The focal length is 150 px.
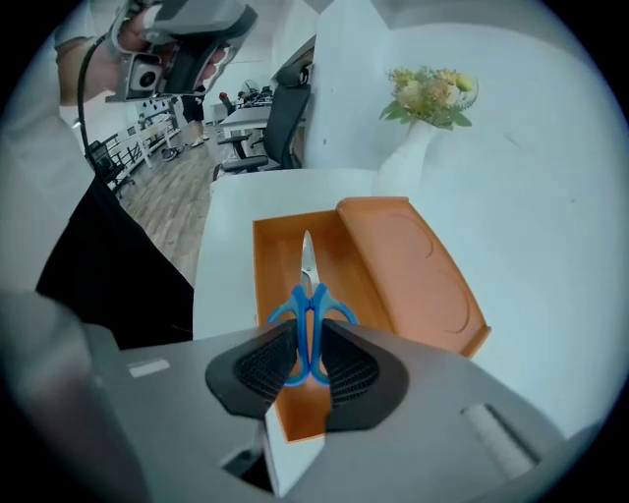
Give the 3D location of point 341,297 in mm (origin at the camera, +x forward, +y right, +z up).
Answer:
(203, 40, -70)

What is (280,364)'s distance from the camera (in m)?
0.085

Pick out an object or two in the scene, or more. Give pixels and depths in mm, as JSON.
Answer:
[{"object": "office chair", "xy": [284, 123], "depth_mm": 738}, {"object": "open orange box", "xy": [270, 264], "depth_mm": 220}]

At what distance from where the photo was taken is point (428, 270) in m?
0.166

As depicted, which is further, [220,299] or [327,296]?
[220,299]

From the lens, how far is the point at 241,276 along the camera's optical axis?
0.677 ft

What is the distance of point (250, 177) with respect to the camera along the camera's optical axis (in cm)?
35.9

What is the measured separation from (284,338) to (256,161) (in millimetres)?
841

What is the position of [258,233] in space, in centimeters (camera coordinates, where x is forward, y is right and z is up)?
(20.9, -8.0, 2.2)

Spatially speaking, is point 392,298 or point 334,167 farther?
point 334,167

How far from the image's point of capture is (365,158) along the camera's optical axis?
644 mm

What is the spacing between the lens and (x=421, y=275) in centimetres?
16.2

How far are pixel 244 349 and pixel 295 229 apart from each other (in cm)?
18.3

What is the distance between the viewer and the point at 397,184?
27.7cm

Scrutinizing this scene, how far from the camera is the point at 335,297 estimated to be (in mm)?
203

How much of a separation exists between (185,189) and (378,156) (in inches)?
85.02

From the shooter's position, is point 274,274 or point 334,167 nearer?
point 274,274

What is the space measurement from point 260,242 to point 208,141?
12.733 feet
